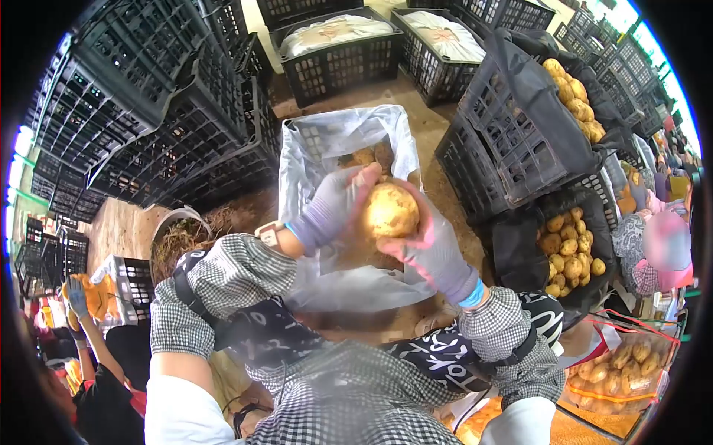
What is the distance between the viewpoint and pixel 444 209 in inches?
31.84

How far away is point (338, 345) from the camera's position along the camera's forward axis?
0.428 m

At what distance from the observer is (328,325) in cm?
74.9

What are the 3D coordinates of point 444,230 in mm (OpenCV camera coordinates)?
(102, 4, 268)

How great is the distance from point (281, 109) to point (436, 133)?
2.372 ft

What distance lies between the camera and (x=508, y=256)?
1.712 feet

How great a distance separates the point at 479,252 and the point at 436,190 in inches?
11.30

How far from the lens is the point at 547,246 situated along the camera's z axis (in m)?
0.600

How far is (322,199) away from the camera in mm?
268

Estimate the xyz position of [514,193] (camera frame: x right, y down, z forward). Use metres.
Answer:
(0.395, -0.086, 0.487)

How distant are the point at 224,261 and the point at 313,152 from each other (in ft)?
1.969

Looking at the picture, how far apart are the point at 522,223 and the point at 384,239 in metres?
0.474

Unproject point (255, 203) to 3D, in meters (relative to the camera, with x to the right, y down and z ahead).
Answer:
(-0.418, -0.095, 0.839)

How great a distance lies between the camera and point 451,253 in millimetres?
263

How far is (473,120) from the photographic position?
21.29 inches

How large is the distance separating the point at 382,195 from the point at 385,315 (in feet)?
1.976

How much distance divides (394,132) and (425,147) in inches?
12.53

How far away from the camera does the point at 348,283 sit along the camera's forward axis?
605mm
